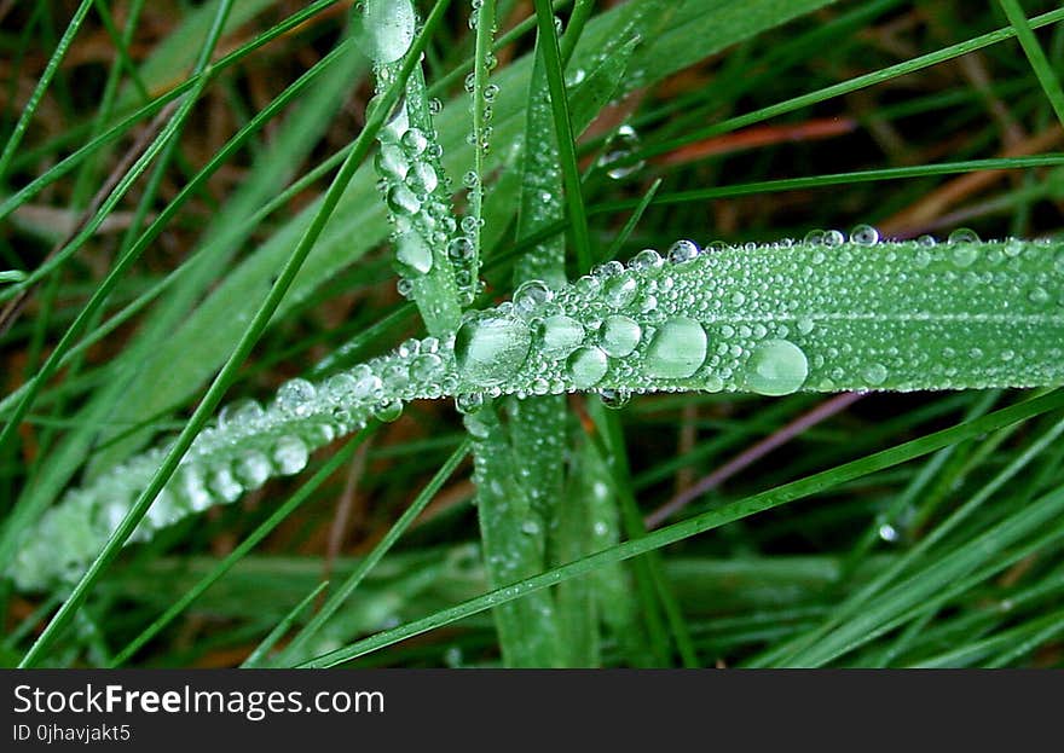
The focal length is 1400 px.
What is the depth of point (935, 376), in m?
0.064
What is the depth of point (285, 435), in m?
0.076
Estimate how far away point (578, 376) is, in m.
0.065
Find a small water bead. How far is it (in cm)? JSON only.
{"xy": [491, 348], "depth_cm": 6.5}
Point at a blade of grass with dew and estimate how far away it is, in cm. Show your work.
Position in the image: (244, 546)
Endpoints: (111, 665), (370, 430)
Span in the image = sqrt((370 - 111)^2 + (665 - 430)^2) = 350 px
Physical span: about 1.8 cm
Distance from the camera = focal length * physical span / span in the image = 1400 * 1.8 / 350 = 7.2 cm
